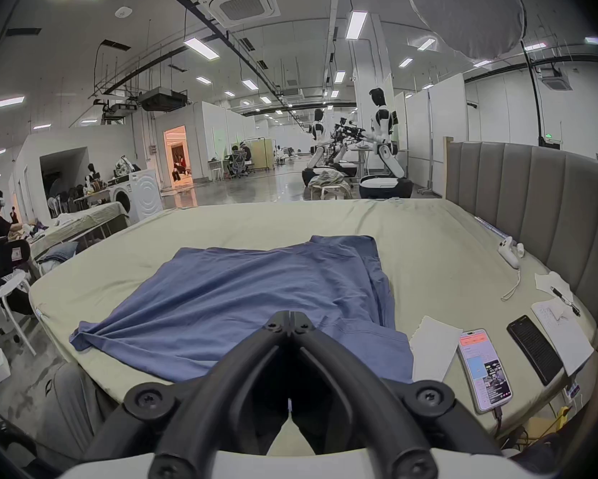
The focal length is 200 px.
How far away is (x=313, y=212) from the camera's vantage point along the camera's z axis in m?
0.953

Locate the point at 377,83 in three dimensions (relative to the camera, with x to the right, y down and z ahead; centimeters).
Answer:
(242.4, -455.5, 460.5)

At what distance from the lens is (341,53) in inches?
197.54

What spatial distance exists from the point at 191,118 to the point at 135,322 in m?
8.190

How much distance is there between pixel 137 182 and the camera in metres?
2.151

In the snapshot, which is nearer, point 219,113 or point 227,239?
point 227,239

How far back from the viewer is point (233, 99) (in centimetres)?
706.4

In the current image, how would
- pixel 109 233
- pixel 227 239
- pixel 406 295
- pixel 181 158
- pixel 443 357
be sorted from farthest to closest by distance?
1. pixel 181 158
2. pixel 109 233
3. pixel 227 239
4. pixel 406 295
5. pixel 443 357

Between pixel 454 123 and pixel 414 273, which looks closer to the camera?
pixel 414 273

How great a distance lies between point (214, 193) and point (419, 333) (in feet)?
17.413

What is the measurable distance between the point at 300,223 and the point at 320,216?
125mm

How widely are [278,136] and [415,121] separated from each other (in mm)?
5863

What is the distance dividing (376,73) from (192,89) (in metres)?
7.582

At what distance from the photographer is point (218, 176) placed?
698.4 centimetres

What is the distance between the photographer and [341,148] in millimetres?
4837

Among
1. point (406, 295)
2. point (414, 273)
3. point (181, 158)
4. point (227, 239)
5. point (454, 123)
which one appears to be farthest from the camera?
point (181, 158)

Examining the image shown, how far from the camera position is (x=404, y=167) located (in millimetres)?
3964

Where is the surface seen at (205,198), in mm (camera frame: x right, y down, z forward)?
(-2181, -940, 4357)

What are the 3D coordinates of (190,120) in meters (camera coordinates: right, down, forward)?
(-4.012, -4.401, 6.024)

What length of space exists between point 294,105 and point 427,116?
6385 mm

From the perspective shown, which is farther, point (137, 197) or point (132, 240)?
point (137, 197)

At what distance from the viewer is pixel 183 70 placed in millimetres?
5623

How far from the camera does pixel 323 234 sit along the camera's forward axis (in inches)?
27.48
